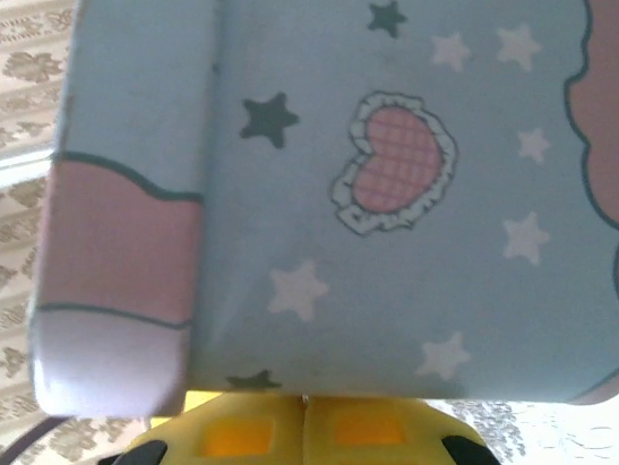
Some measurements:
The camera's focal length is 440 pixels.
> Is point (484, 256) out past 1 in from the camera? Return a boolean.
true
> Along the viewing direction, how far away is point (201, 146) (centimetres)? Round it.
5
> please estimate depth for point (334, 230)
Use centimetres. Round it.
5
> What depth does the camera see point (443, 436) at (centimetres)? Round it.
6
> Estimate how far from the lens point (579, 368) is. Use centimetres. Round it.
6
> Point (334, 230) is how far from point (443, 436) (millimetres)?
36
